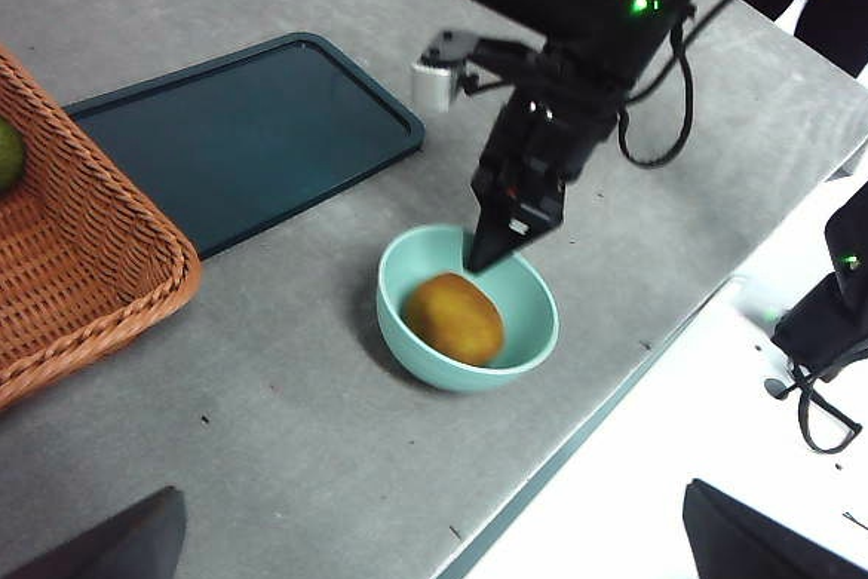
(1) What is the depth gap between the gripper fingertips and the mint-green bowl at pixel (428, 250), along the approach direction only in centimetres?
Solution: 33.2
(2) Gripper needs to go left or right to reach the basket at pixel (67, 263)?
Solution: left
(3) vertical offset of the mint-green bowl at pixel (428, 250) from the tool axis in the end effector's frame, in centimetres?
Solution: 3.0 down
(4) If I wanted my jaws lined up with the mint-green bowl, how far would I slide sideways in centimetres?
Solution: 0.7 to the left
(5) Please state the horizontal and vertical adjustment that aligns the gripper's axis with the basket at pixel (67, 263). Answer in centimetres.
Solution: 22.4 to the left; 2.9 down
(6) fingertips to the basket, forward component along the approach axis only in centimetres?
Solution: 29.4
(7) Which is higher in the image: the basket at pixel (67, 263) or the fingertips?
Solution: the basket at pixel (67, 263)
